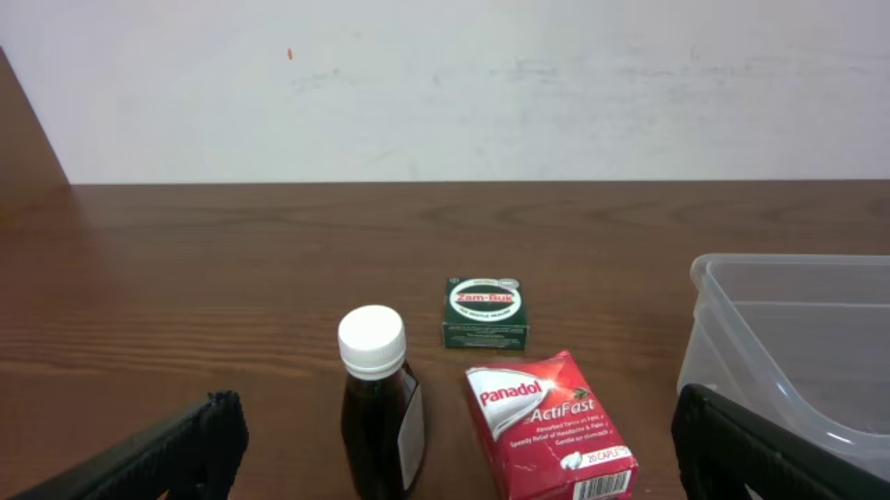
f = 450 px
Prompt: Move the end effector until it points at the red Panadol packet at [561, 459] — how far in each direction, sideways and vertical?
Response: 5.8 cm right and 12.2 cm down, then it's aligned.

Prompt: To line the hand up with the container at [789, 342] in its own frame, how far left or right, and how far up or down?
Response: The alignment correction needed for the container at [789, 342] in gripper coordinates is 21.3 cm right and 10.1 cm down.

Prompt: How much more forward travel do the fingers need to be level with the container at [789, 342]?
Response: Around 15.5 cm forward.

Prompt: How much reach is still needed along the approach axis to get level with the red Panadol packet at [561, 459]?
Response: It's 8.7 cm.

